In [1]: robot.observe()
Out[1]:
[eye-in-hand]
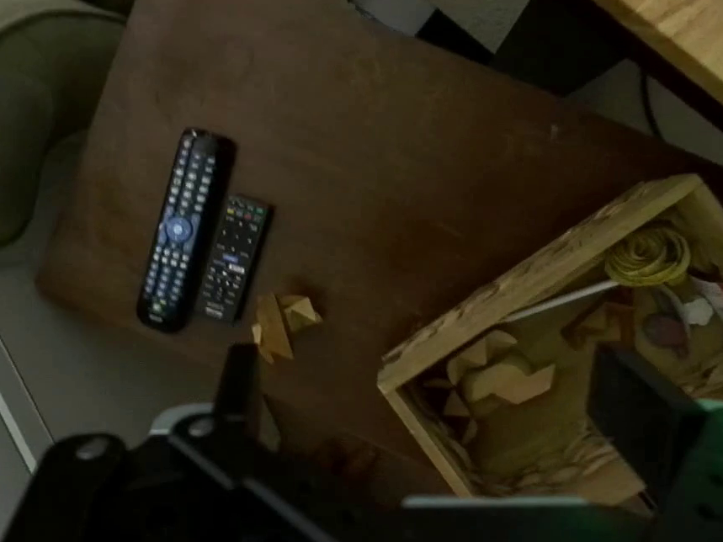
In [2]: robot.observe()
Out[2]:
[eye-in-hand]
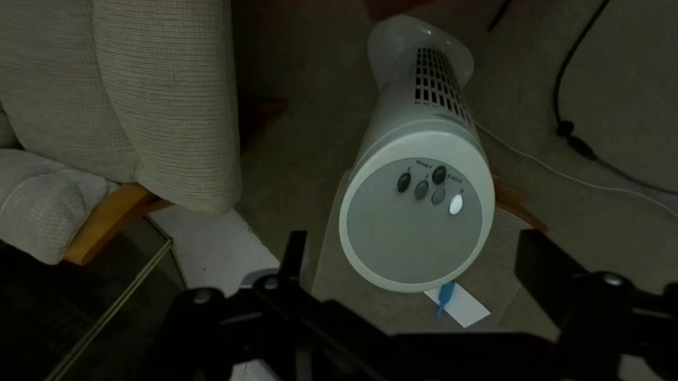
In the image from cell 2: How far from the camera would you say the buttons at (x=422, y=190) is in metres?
The estimated depth of the buttons at (x=422, y=190) from the camera is 0.359 metres.
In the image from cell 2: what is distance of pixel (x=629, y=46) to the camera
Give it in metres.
The distance from the camera to pixel (x=629, y=46) is 0.923 metres.
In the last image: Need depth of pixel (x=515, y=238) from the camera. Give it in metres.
The range from the camera to pixel (x=515, y=238) is 0.772 metres.
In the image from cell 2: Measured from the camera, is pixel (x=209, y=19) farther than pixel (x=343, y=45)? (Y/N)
N
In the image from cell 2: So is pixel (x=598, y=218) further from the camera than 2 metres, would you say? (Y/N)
N
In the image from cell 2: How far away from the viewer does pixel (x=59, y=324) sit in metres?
The camera depth at pixel (x=59, y=324) is 1.175 metres.
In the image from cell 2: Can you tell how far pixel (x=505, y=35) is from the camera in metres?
The depth of pixel (x=505, y=35) is 0.959 metres.
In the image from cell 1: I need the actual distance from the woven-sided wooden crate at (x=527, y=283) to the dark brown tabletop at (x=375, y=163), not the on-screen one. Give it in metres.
distance from the woven-sided wooden crate at (x=527, y=283) to the dark brown tabletop at (x=375, y=163) is roughly 0.204 metres
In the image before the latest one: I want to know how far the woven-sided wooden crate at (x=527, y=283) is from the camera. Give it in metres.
The picture puts the woven-sided wooden crate at (x=527, y=283) at a depth of 0.518 metres.
